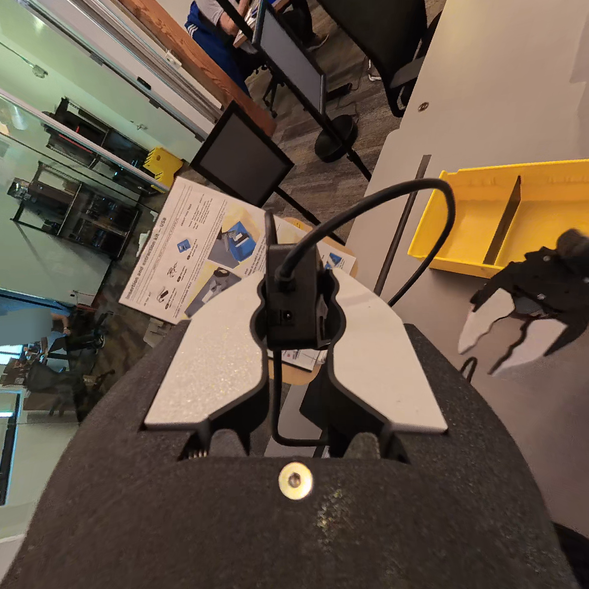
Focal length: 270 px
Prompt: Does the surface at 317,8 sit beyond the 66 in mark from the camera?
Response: Yes.

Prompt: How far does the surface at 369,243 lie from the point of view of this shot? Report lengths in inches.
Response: I'd say 31.8 in.

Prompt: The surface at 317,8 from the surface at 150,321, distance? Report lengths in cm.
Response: Roughly 446.6 cm.

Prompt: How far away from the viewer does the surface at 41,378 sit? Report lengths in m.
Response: Roughly 3.514 m from the viewpoint.

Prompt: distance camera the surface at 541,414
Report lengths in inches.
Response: About 18.0 in from the camera.

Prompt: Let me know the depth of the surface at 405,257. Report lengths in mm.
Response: Estimated at 717 mm.

